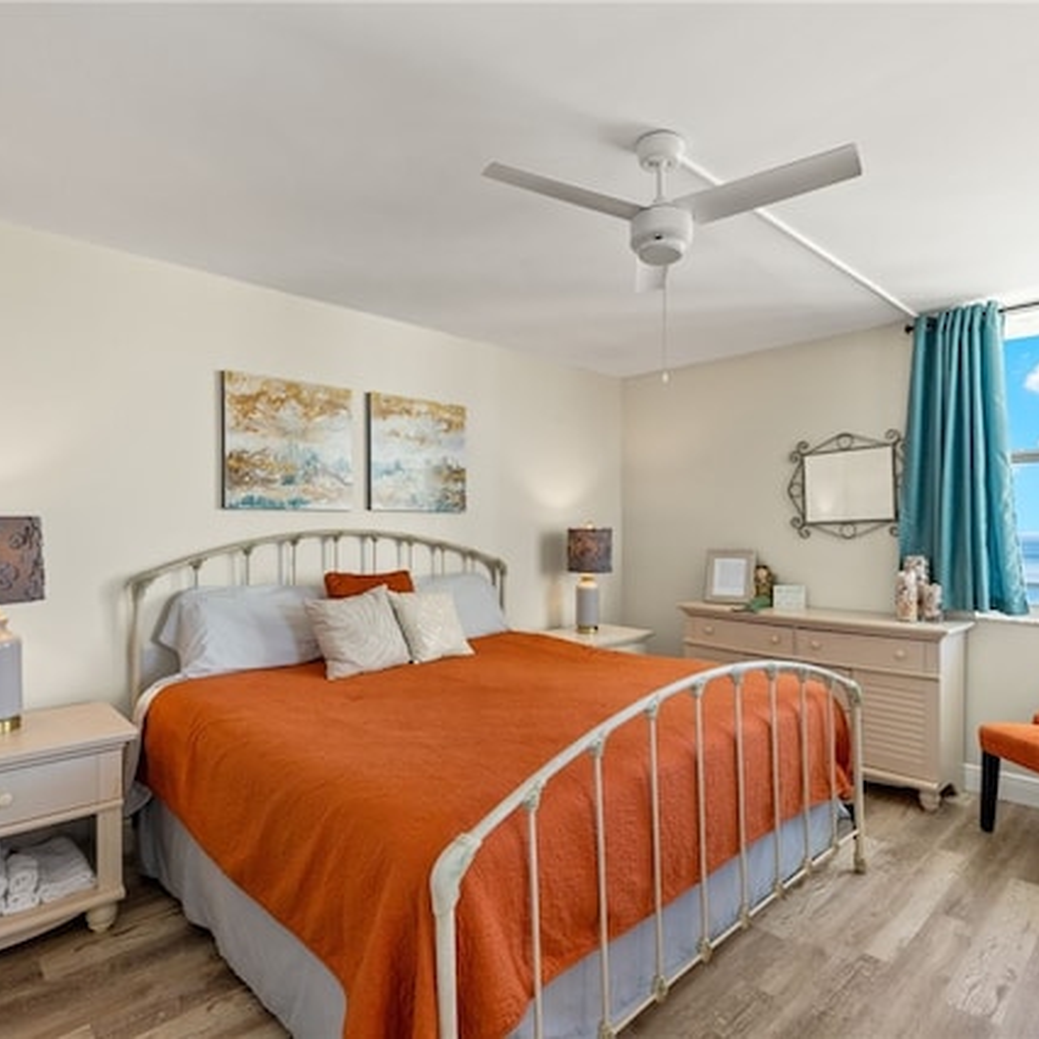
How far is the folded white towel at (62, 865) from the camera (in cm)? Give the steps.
Endpoints: (35, 890), (93, 870)
Real size ~ 20.7 cm
Apparent size = sqrt((93 - 35)**2 + (890 - 870)**2) = 61 px
Focal length ~ 680 px
Distance = focal length * real size / apparent size = 680 * 20.7 / 61 = 230.8 cm
